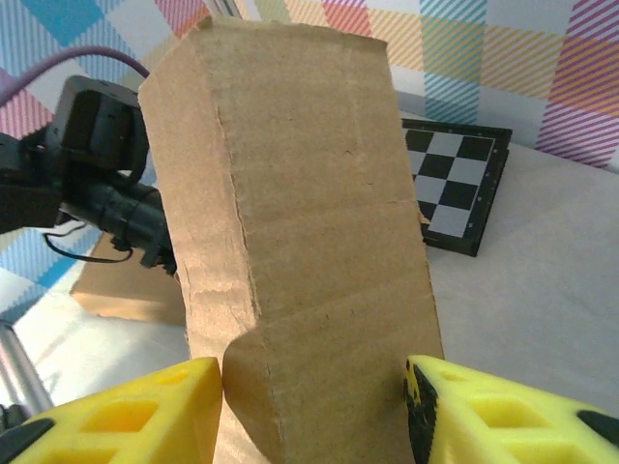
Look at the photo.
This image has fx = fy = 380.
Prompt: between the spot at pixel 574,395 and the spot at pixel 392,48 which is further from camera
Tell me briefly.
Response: Looks like the spot at pixel 392,48.

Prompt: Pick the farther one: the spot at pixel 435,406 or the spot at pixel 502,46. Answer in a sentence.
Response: The more distant is the spot at pixel 502,46.

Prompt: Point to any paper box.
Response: 301,243

